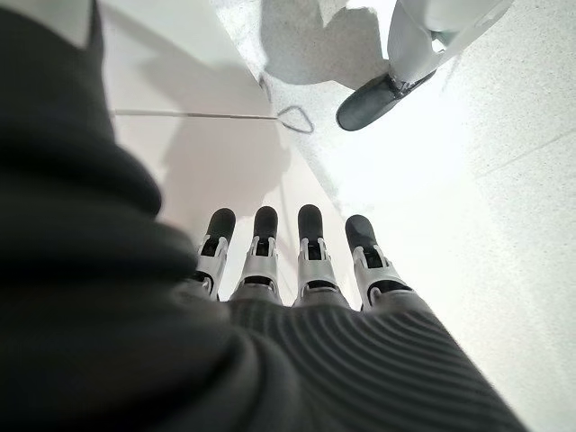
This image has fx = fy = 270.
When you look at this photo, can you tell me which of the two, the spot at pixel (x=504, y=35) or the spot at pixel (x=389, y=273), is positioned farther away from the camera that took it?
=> the spot at pixel (x=504, y=35)
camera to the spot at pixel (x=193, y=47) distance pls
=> approximately 25.9cm
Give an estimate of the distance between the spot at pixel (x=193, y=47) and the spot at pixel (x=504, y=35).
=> approximately 46.8cm
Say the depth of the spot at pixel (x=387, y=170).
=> approximately 49.1cm
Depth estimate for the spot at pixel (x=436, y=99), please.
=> approximately 44.3cm
